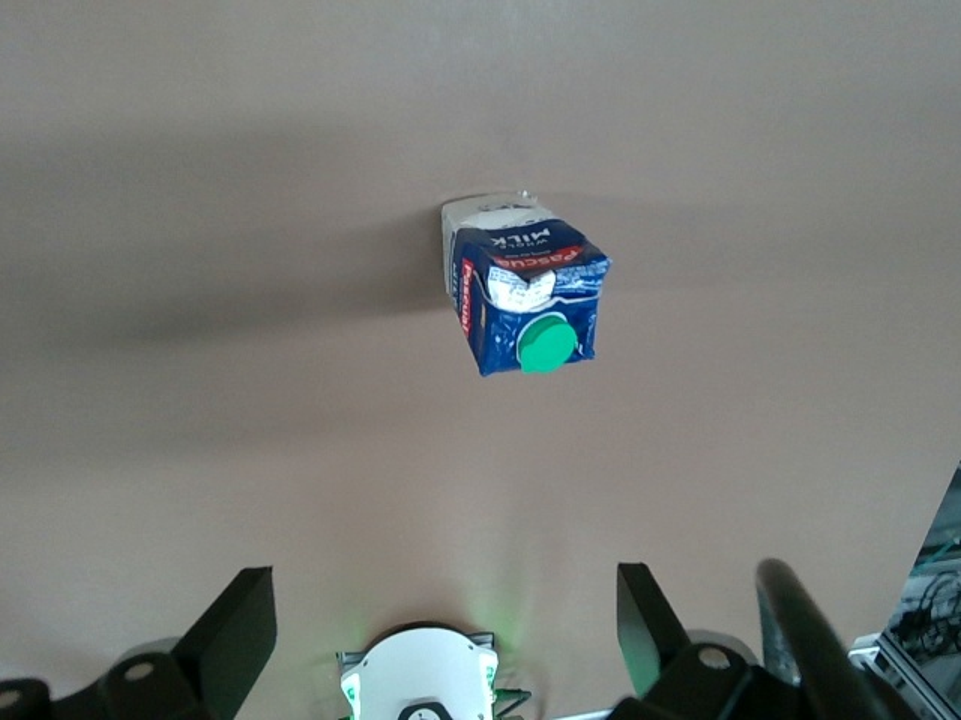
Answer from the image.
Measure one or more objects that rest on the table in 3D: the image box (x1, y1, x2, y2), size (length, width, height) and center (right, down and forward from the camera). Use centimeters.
blue milk carton: [441, 194, 610, 375], [7.2, 6.6, 20.6], [1.4, -6.7, 38.6] cm

